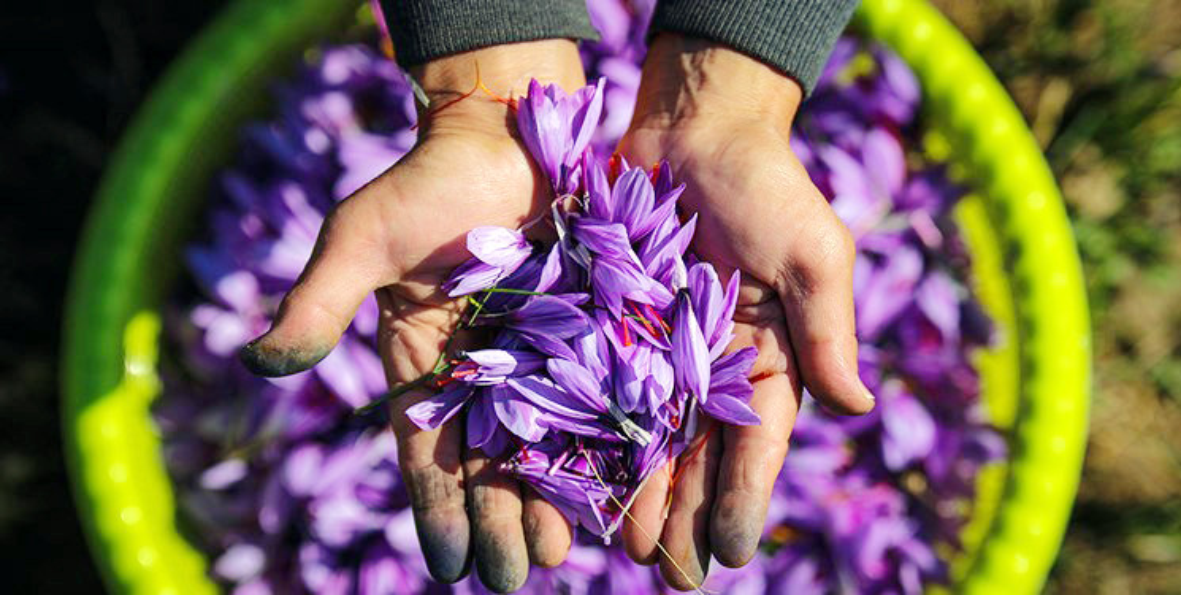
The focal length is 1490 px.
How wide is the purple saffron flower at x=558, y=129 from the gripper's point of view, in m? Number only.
0.028

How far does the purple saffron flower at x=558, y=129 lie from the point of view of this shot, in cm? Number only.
55.1

